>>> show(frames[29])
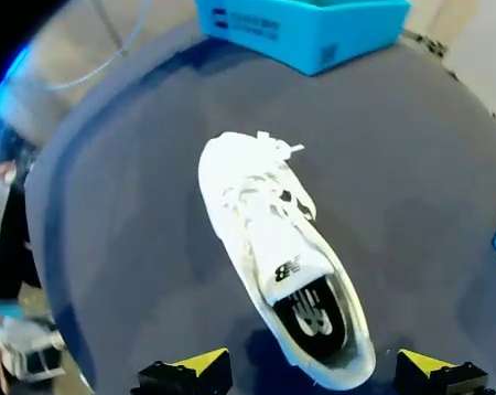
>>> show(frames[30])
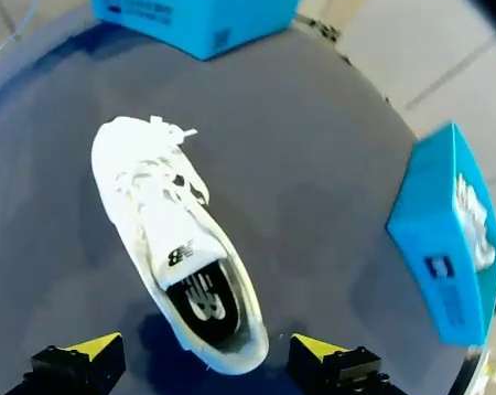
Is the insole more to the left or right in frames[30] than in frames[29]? left
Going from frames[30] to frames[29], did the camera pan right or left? left
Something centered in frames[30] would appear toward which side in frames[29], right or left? right
